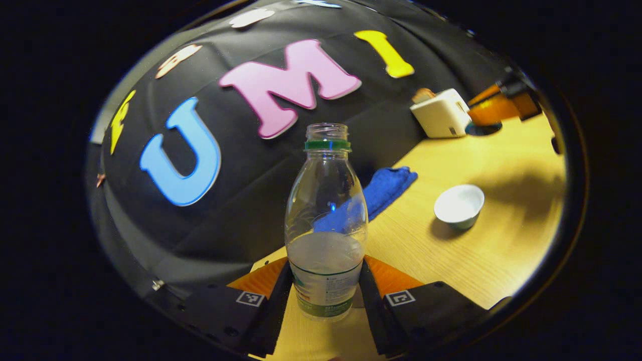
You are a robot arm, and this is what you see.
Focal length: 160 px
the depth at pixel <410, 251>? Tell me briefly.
Pixel <410, 251> sits 0.220 m from the camera.
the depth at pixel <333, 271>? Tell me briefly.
Pixel <333, 271> sits 0.092 m from the camera.
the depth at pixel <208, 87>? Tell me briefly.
Pixel <208, 87> sits 0.313 m from the camera.
